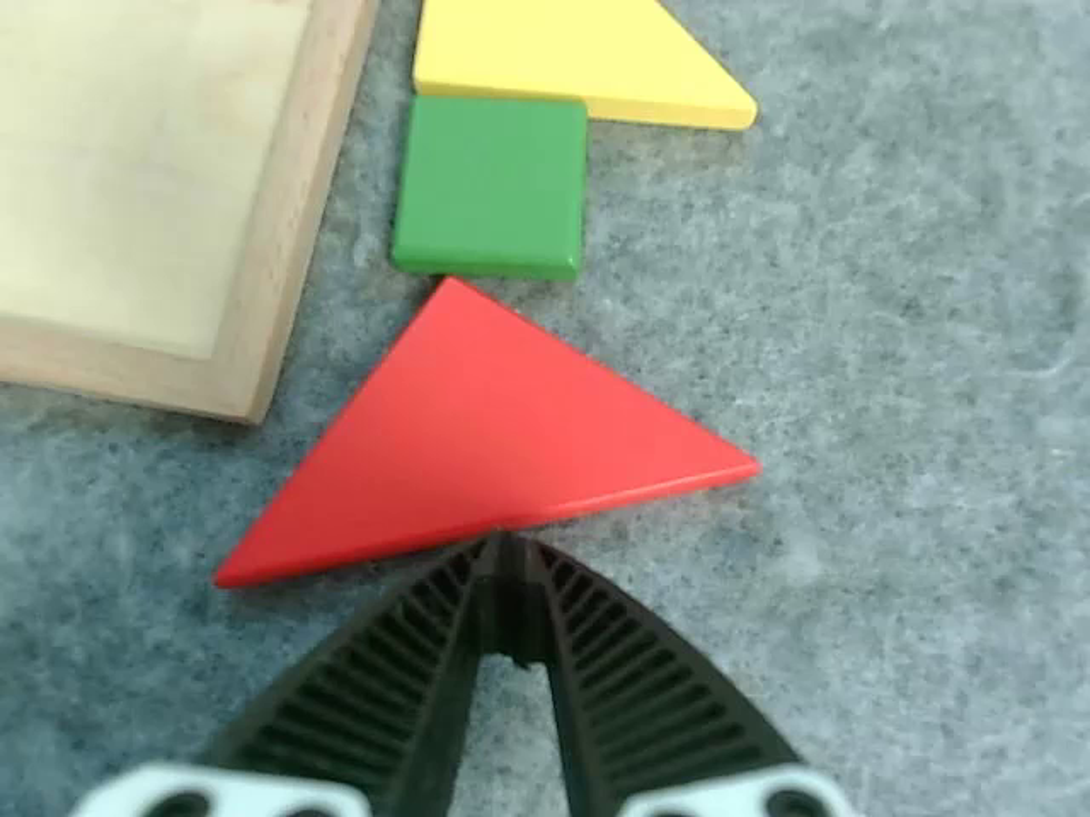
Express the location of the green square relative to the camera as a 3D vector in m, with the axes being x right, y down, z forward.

(-0.013, -0.043, 0.143)

